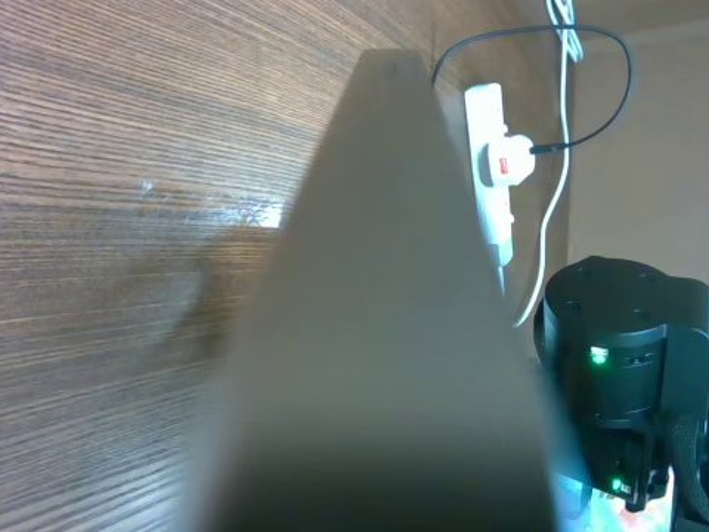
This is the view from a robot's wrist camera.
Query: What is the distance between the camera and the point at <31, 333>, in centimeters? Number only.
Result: 20.1
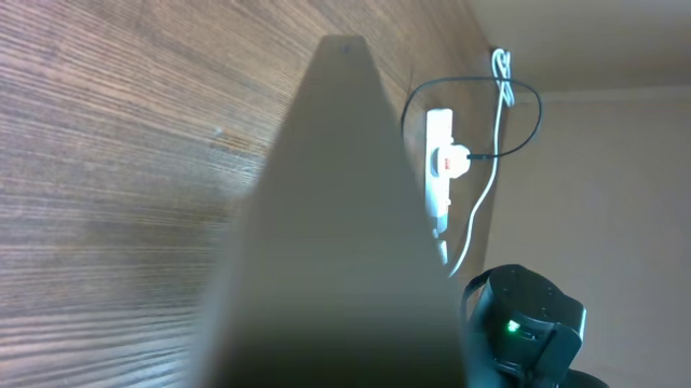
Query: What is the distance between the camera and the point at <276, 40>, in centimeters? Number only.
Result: 30.2
